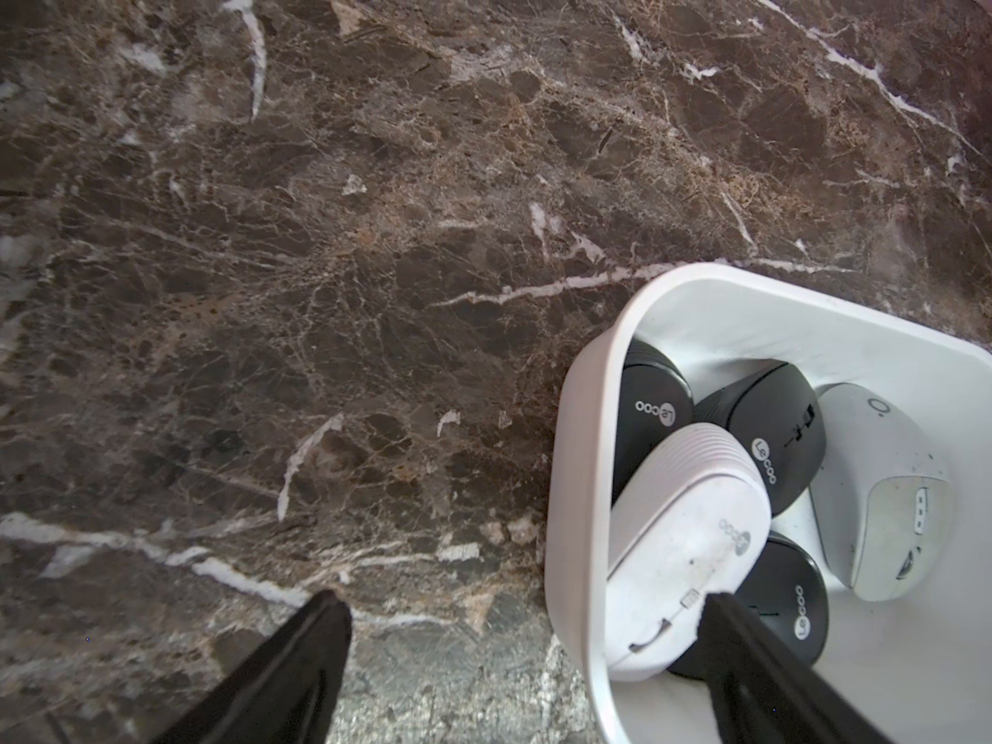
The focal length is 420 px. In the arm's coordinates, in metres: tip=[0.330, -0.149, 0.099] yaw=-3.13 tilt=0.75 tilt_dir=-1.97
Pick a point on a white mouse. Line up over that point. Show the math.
White mouse: pixel (882, 492)
Spot straight below the gripper: (454, 548)
Offset right in the image ≈ 0.206 m
Offset up in the image ≈ 0.018 m
Image right, in the arm's axes = (cos(yaw), sin(yaw)) = (cos(-3.13), sin(-3.13)) = (-1.000, -0.012)
Image up, in the arm's axes = (-sin(yaw), cos(yaw)) = (0.012, -1.000)
Move = offset right * image right + offset up * image up = 0.206 * (-1.000, -0.012) + 0.018 * (0.012, -1.000) = (-0.206, -0.020) m
Target = tip + move = (0.330, -0.149) + (-0.206, -0.020) = (0.124, -0.169) m
Distance to move = sqrt((-0.206)^2 + (-0.020)^2) = 0.207 m
Already lined up (within 0.02 m)? 0.207 >= 0.02, so no
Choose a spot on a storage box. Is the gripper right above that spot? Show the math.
Storage box: pixel (940, 662)
Spot straight below the gripper: (454, 548)
Offset right in the image ≈ 0.242 m
Offset up in the image ≈ -0.062 m
Image right, in the arm's axes = (cos(yaw), sin(yaw)) = (cos(-3.13), sin(-3.13)) = (-1.000, -0.012)
Image up, in the arm's axes = (-sin(yaw), cos(yaw)) = (0.012, -1.000)
Move = offset right * image right + offset up * image up = 0.242 * (-1.000, -0.012) + (-0.062) * (0.012, -1.000) = (-0.243, 0.059) m
Target = tip + move = (0.330, -0.149) + (-0.243, 0.059) = (0.087, -0.090) m
Distance to move = sqrt((-0.243)^2 + 0.059^2) = 0.250 m
Lined up (within 0.02 m)? 0.250 >= 0.02, so no
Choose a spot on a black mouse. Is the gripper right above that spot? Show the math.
Black mouse: pixel (765, 408)
Spot straight below the gripper: (454, 548)
Offset right in the image ≈ 0.140 m
Offset up in the image ≈ 0.054 m
Image right, in the arm's axes = (cos(yaw), sin(yaw)) = (cos(-3.13), sin(-3.13)) = (-1.000, -0.012)
Image up, in the arm's axes = (-sin(yaw), cos(yaw)) = (0.012, -1.000)
Move = offset right * image right + offset up * image up = 0.140 * (-1.000, -0.012) + 0.054 * (0.012, -1.000) = (-0.139, -0.056) m
Target = tip + move = (0.330, -0.149) + (-0.139, -0.056) = (0.191, -0.205) m
Distance to move = sqrt((-0.139)^2 + (-0.056)^2) = 0.150 m
Lined up (within 0.02 m)? 0.150 >= 0.02, so no
